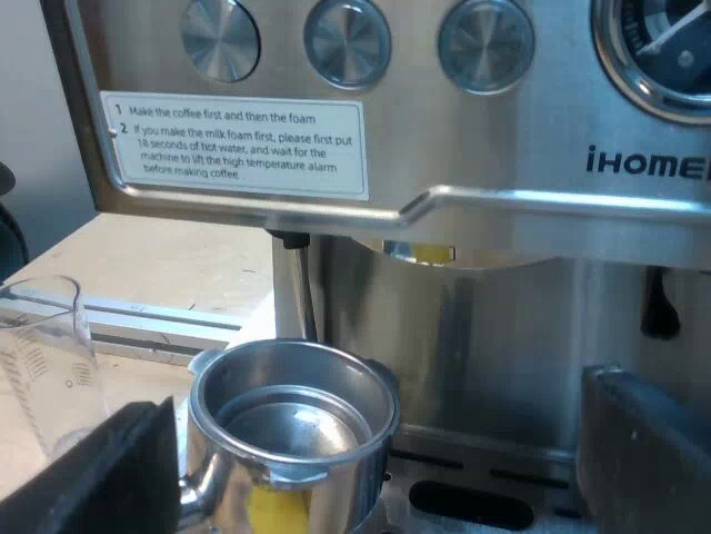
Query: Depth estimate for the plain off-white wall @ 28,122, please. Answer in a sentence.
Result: It's about 43.6 inches away.
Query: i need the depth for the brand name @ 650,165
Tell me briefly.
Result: Around 5.8 inches.
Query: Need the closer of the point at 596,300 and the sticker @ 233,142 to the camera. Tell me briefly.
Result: The sticker @ 233,142, by the look of it.
